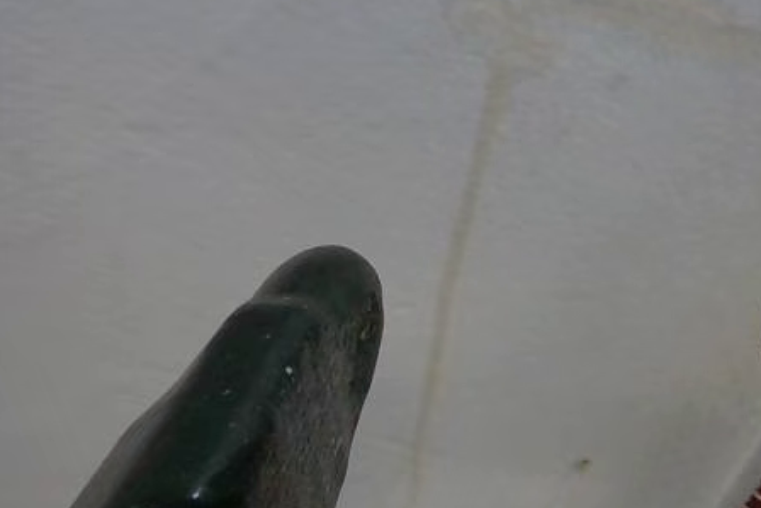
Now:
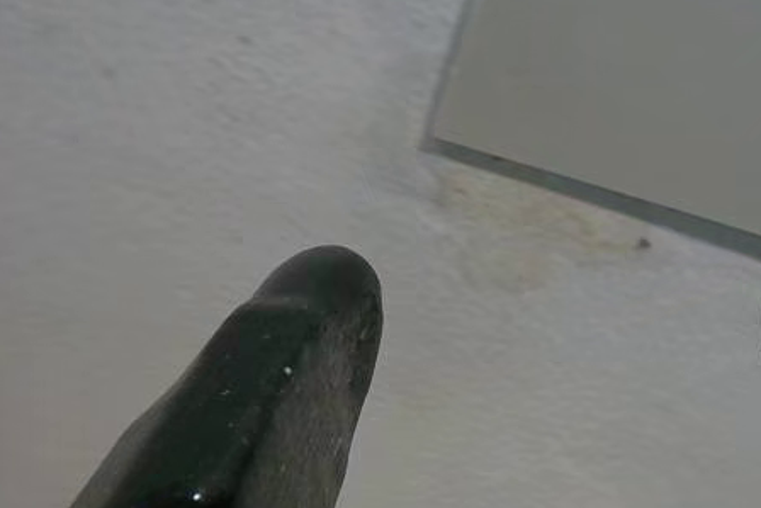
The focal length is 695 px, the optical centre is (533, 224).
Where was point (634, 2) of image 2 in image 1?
out of view
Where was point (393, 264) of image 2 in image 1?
out of view
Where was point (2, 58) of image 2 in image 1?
out of view
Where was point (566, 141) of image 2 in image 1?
out of view
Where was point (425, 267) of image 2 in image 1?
out of view
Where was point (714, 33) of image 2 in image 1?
out of view
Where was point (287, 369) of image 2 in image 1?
on the gripper
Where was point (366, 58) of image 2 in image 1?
out of view
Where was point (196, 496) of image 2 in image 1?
on the gripper
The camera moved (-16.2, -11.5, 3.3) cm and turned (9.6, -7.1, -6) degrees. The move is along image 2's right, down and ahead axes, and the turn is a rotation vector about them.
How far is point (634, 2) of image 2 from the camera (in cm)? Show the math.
In image 1: out of view, so can't triangulate
Depth ≈ 23.1 cm
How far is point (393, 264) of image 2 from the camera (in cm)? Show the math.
In image 1: out of view, so can't triangulate
Depth ≈ 27.5 cm
